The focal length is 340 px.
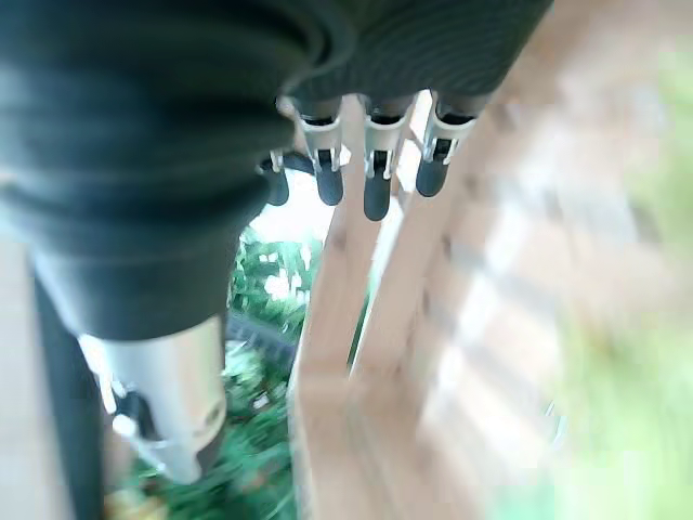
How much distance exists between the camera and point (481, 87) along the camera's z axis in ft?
0.26

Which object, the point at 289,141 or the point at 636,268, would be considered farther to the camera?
the point at 636,268

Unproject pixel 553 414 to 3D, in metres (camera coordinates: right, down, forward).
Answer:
(0.116, 0.071, 0.178)

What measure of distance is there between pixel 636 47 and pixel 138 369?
233 mm

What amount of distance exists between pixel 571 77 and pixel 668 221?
0.310 ft

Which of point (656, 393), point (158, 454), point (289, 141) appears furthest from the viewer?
point (656, 393)

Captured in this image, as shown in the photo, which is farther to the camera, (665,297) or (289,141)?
(665,297)

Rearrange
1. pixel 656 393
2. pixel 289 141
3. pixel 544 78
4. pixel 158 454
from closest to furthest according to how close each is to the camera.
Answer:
1. pixel 289 141
2. pixel 158 454
3. pixel 656 393
4. pixel 544 78

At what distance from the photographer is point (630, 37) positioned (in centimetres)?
15.4

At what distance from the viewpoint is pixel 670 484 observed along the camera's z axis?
0.13 metres

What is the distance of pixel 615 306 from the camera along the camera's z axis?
0.504ft

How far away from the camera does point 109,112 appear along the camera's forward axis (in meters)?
0.04

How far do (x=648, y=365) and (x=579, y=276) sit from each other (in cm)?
4.9

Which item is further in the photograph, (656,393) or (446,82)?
(656,393)

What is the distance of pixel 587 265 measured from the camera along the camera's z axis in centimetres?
16.8

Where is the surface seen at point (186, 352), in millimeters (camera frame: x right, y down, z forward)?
(-31, 17, 75)

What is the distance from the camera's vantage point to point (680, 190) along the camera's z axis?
13.5cm

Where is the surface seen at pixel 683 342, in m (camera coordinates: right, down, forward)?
(0.134, 0.025, 0.128)

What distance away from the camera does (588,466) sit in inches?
6.23

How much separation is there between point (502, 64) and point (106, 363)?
105mm

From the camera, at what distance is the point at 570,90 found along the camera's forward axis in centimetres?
18.2

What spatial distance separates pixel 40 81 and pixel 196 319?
0.148ft
